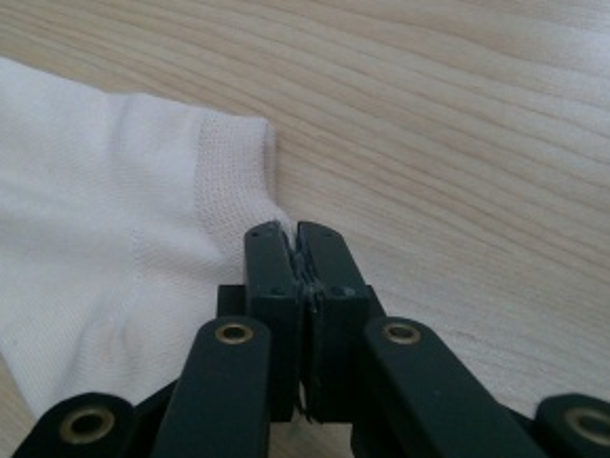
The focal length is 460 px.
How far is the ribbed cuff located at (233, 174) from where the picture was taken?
Roughly 0.108m
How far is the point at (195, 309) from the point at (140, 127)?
Roughly 0.056m
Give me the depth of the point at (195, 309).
Roughly 0.095m
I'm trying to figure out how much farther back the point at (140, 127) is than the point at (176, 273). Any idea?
Roughly 0.023m
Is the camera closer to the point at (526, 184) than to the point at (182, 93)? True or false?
True
